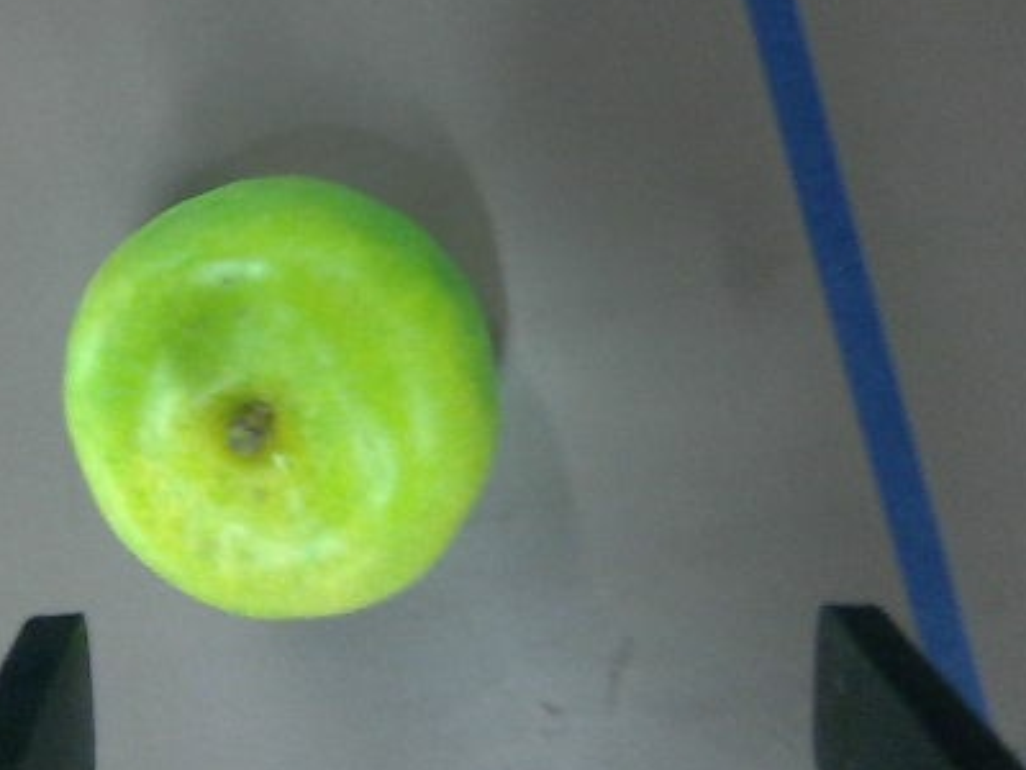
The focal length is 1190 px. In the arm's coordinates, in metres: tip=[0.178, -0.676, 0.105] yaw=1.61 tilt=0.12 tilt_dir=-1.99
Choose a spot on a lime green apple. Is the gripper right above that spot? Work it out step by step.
Lime green apple: at (280, 396)
Where the gripper would land: (457, 503)
Gap right in the image ≈ -0.031 m
Gap up in the image ≈ 0.020 m
Image right, in the arm's axes = (cos(yaw), sin(yaw)) = (cos(1.61), sin(1.61)) = (-0.039, 0.999)
Image up, in the arm's axes = (-sin(yaw), cos(yaw)) = (-0.999, -0.039)
Move = gap right × image right + gap up × image up = -0.031 × (-0.039, 0.999) + 0.020 × (-0.999, -0.039) = (-0.019, -0.032) m
New position = tip + move = (0.178, -0.676) + (-0.019, -0.032) = (0.159, -0.708) m
Length of the move = √((-0.019)² + (-0.032)²) = 0.037 m
Lined up (within 0.02 m)? 0.037 ≥ 0.02, so no
